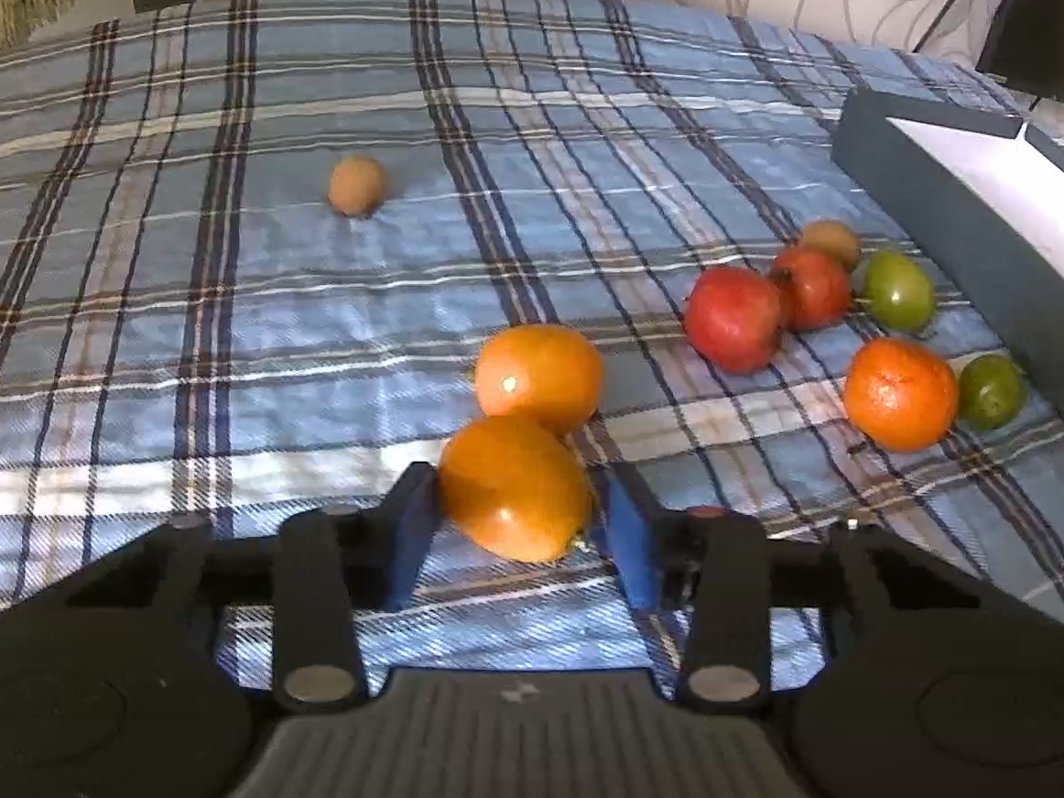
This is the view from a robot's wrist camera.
**If a hand at the photo's centre retreats from the blue plaid bedcloth, does it go right or left?**
right

**If a spotlight crossed the photo starting at the left edge, would it light the oval orange fruit at pixel (898, 384) before or after lighting the centre?**
after

**Someone directly in front of the camera, looking back at it, wants to face the blue plaid bedcloth. Should they turn left or right?**
right

**If the arm slides the smooth oval orange at pixel (512, 487) to the right in the image, does that move it away from or toward the oval orange fruit at pixel (898, 384)?**
toward

**A curtain is raised over the photo from its bottom edge. Which of the smooth oval orange at pixel (512, 487) or the blue plaid bedcloth gets covered first?**
the smooth oval orange

